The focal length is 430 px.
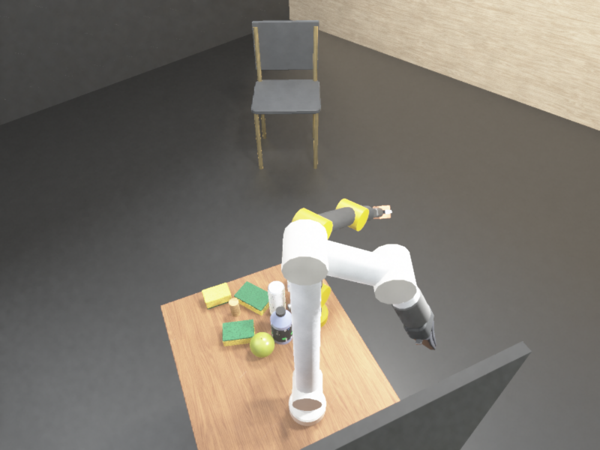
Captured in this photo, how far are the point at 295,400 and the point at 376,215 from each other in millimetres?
646

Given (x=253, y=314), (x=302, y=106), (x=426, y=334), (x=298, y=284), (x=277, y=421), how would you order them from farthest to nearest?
(x=302, y=106) → (x=253, y=314) → (x=277, y=421) → (x=426, y=334) → (x=298, y=284)

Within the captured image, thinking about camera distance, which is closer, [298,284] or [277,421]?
[298,284]

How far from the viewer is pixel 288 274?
721 mm

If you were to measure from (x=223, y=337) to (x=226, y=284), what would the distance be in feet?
0.659

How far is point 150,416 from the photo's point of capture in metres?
1.800

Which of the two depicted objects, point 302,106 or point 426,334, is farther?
point 302,106

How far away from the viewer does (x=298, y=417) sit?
1.152 m

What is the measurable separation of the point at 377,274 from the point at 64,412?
1.697m

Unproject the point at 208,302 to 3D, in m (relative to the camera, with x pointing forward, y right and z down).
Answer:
(1.417, -0.303, 0.256)

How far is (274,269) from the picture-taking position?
156.2 centimetres

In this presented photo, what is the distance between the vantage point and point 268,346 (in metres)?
1.279

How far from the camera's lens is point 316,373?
3.360 feet

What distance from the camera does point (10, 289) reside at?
228.4 cm

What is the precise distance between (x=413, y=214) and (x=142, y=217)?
168.0 cm

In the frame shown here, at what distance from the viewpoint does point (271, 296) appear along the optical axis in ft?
4.389

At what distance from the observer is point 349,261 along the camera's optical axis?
0.747 meters

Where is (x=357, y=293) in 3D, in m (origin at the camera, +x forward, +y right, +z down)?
(2.235, 0.299, 0.357)

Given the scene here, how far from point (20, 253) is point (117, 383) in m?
1.110

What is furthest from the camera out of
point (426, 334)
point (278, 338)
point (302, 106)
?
point (302, 106)

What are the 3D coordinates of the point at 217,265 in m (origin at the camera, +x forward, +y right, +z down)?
(2.381, -0.460, 0.227)

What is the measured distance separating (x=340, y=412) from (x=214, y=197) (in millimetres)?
1871
